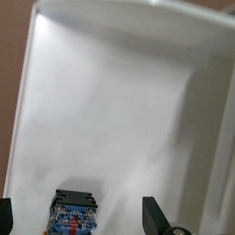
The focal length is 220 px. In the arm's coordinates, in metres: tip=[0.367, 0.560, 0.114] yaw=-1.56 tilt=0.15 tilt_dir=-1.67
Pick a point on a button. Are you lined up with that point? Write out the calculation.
Button: pixel (73, 223)
Going straight down, the gripper lands at: (73, 181)
Error right in the picture ~ -0.003 m
Error up in the picture ~ -0.020 m
Picture right, in the arm's axes = (cos(yaw), sin(yaw)) = (cos(-1.56), sin(-1.56)) = (0.011, -1.000)
Picture up, in the arm's axes = (-sin(yaw), cos(yaw)) = (1.000, 0.011)
Move = error right * picture right + error up * picture up = -0.003 * (0.011, -1.000) + (-0.020) * (1.000, 0.011) = (-0.020, 0.003) m
New position = tip + move = (0.367, 0.560) + (-0.020, 0.003) = (0.347, 0.563) m
Length of the move = sqrt((-0.020)**2 + 0.003**2) = 0.02022 m
Lined up (within 0.02 m)? 0.02022 >= 0.02, so no
